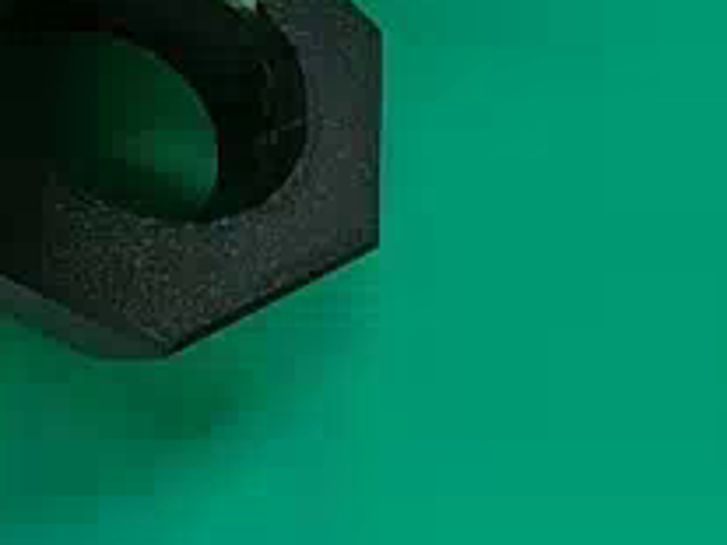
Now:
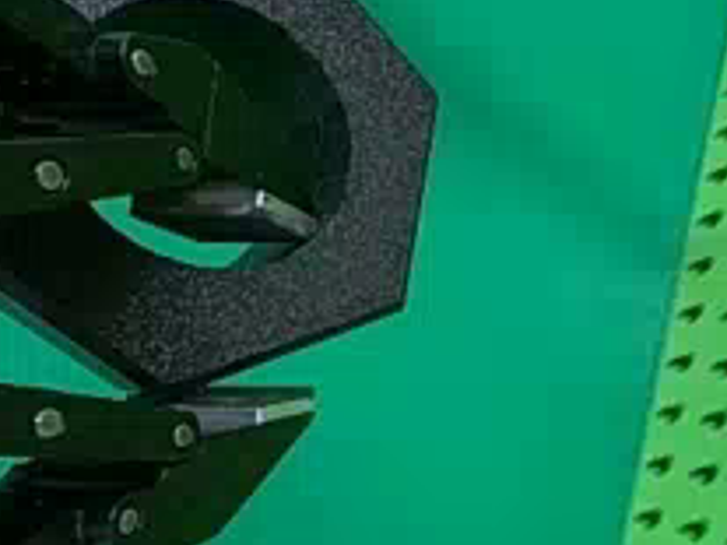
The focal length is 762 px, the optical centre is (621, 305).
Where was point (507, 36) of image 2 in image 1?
out of view
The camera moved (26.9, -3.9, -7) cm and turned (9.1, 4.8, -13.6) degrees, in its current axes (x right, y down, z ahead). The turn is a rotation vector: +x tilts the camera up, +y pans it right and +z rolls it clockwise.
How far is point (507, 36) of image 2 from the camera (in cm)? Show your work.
Match in image 1: out of view, so can't triangulate
Depth ≈ 63.1 cm
